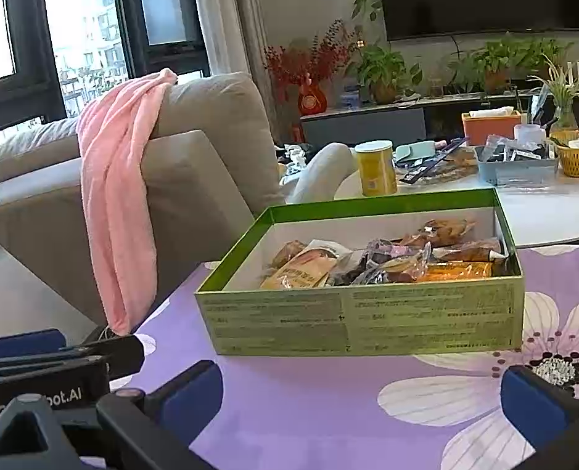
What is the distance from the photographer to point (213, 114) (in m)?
0.682

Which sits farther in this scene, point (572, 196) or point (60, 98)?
point (60, 98)

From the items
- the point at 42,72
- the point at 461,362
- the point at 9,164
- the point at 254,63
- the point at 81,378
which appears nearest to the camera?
the point at 81,378

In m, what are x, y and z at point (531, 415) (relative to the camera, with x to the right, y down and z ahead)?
(0.059, 0.045, 0.096)

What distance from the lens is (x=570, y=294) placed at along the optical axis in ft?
1.230

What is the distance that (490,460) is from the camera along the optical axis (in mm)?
243

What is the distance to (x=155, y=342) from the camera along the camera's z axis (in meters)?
0.467

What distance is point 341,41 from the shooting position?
246.0 centimetres

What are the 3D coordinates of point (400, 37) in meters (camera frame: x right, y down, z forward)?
(0.593, -1.126, 2.373)

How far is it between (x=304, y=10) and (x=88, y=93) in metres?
1.392

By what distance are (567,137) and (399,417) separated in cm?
98.7

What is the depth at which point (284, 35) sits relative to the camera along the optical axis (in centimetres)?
258.0

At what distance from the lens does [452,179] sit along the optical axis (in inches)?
41.17

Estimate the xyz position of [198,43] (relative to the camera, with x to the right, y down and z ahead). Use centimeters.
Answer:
(-52.8, -105.5, 235.8)

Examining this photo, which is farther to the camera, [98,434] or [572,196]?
[572,196]

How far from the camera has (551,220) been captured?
2.419 feet

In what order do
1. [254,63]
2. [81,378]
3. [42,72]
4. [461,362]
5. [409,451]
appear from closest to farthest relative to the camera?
[81,378] < [409,451] < [461,362] < [42,72] < [254,63]

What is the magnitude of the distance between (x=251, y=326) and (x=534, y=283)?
11.00 inches

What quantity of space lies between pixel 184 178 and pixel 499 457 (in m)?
0.511

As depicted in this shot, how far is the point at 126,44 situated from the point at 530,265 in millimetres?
1969

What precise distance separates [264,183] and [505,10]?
2139 mm

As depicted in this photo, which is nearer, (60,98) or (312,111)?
(60,98)

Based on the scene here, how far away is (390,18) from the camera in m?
2.343
